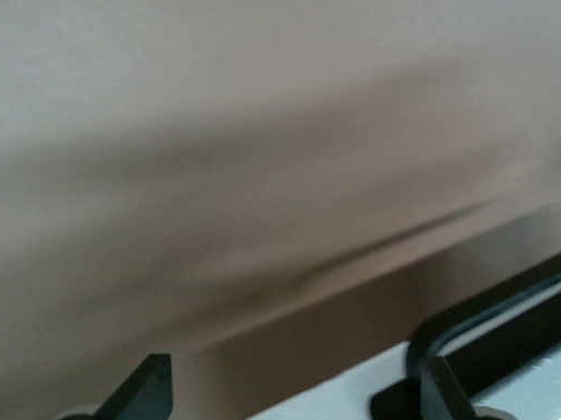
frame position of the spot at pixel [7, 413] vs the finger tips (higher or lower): Lower.
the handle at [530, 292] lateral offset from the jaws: Right by 112 mm.
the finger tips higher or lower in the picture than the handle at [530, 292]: Lower.
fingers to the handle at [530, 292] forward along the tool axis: 46 mm.
